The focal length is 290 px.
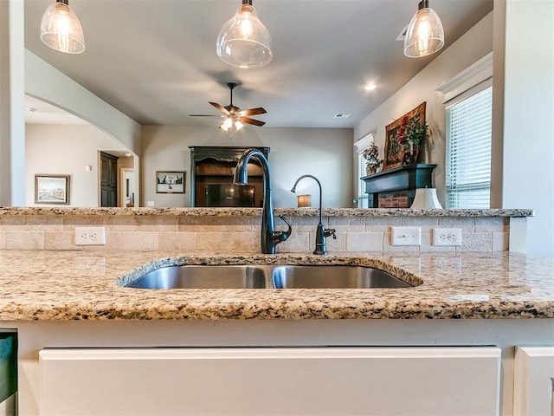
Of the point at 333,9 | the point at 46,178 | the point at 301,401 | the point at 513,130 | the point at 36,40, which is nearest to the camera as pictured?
the point at 301,401

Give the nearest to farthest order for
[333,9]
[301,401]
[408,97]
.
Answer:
[301,401]
[333,9]
[408,97]

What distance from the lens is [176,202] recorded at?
218 inches

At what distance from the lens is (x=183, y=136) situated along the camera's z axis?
5.44m

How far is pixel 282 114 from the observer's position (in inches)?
188

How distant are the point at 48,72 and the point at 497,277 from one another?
4.18 m

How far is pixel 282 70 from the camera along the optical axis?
10.6 ft

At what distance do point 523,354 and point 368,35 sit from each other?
8.93 ft

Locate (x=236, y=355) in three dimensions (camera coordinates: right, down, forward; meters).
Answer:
(-0.07, 0.27, 0.53)

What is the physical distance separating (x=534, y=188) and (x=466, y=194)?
1.30 m

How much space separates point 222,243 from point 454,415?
2.92ft

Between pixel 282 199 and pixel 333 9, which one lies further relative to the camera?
pixel 282 199

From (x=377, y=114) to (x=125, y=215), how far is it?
406 centimetres

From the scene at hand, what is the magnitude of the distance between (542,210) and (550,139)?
315 mm

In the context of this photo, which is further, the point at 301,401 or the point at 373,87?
the point at 373,87

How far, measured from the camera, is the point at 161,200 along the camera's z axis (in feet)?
18.1

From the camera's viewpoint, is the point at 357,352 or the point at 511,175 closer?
the point at 357,352

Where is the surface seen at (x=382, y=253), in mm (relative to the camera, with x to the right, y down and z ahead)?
(419, 181, 1150)

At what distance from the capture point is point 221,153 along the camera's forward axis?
512 cm

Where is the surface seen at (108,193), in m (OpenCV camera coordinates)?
(-3.25, -0.28, 5.58)

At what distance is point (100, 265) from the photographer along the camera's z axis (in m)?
0.86

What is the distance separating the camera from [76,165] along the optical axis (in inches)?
203

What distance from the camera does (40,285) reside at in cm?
62
